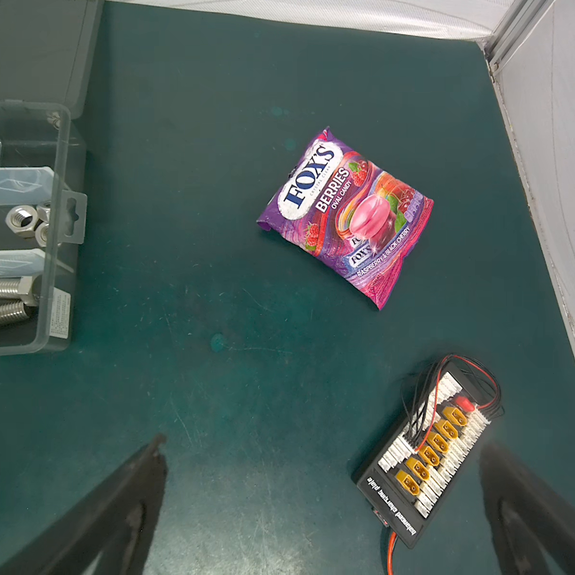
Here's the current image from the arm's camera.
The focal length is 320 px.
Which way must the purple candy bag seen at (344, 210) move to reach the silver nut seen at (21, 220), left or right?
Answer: left
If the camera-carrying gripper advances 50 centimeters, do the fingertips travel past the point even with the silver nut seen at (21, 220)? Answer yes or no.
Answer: yes
